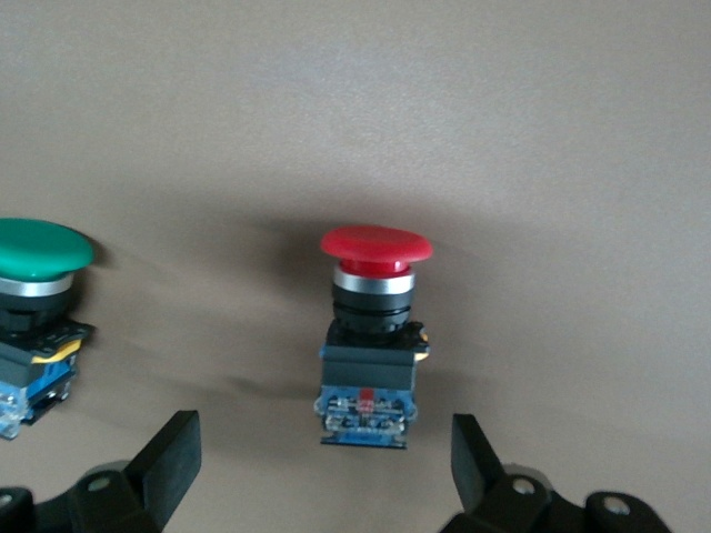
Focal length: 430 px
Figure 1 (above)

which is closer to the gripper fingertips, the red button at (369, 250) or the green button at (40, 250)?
The red button
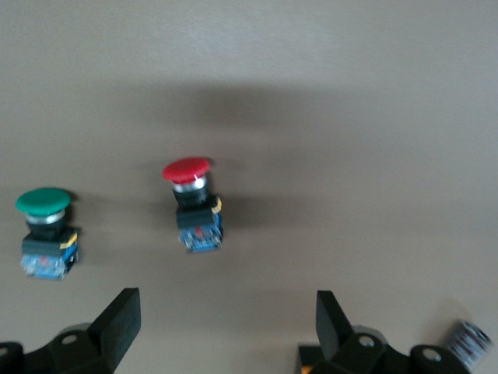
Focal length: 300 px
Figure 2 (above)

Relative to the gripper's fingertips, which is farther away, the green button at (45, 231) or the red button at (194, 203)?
The green button
